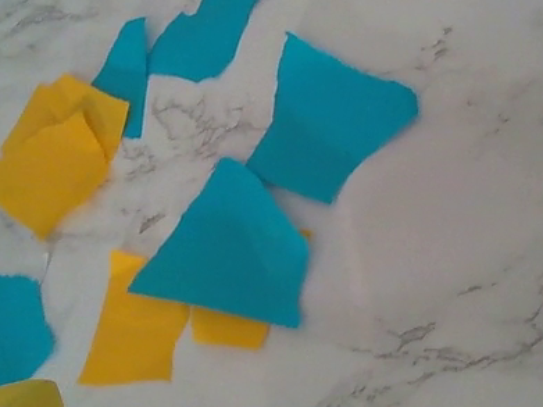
How much distance separates the camera from the spot at x=75, y=271 in cm?
27 cm
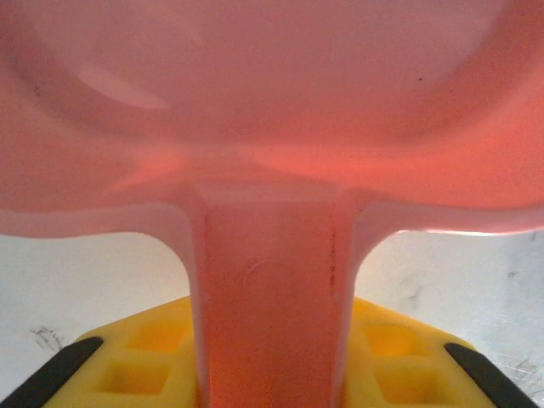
How much distance separates the camera from the spot at x=30, y=153 in cm?
7 cm
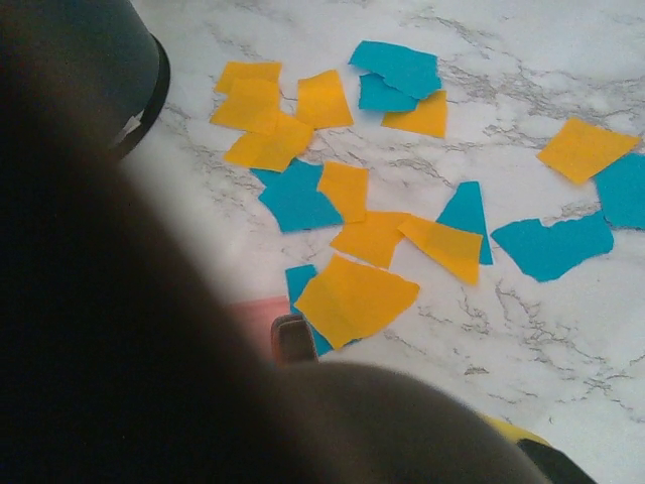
How much distance separates the camera from the spot at x=633, y=212 in cm?
28 cm
